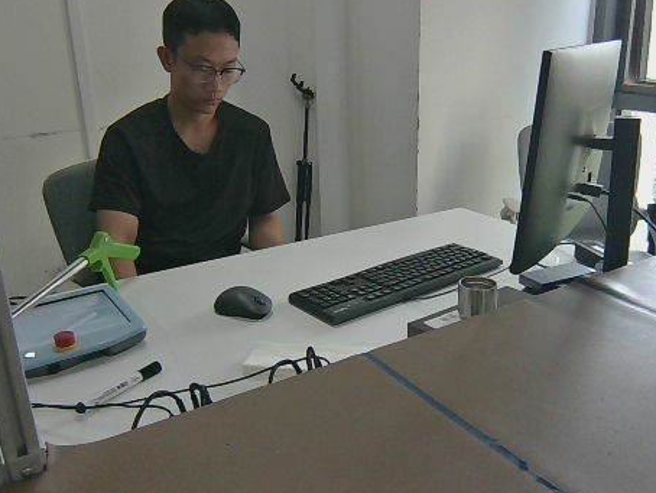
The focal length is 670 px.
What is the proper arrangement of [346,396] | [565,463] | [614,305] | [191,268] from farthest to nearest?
[191,268] → [614,305] → [346,396] → [565,463]

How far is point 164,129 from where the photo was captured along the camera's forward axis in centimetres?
168.3

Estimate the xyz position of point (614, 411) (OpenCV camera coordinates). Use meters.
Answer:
(0.300, 0.172, 0.685)

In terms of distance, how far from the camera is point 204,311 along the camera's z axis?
1195 mm

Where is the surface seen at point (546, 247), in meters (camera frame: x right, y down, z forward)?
(0.344, 0.002, 1.043)

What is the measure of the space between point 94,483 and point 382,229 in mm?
1097

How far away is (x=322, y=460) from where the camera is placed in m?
0.63

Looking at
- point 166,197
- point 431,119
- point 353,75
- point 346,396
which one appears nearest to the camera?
point 346,396

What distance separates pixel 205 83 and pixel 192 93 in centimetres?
4.2

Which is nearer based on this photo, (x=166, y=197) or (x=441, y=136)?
(x=166, y=197)

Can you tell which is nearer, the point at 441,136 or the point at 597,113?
the point at 597,113

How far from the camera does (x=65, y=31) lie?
7.899 feet

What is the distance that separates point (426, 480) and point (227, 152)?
128.9 cm

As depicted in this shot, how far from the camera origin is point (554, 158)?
979 mm

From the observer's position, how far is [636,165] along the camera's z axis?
108.2 centimetres

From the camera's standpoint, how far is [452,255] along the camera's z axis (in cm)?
137.7

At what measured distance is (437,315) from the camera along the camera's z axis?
3.239ft

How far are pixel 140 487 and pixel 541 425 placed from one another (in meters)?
0.39

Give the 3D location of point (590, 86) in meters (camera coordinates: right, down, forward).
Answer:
(0.421, -0.258, 1.065)

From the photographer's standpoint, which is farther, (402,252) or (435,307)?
(402,252)

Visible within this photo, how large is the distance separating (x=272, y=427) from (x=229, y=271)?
725mm

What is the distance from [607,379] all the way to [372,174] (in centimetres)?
189.8

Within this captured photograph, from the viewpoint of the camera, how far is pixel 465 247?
1.42 metres
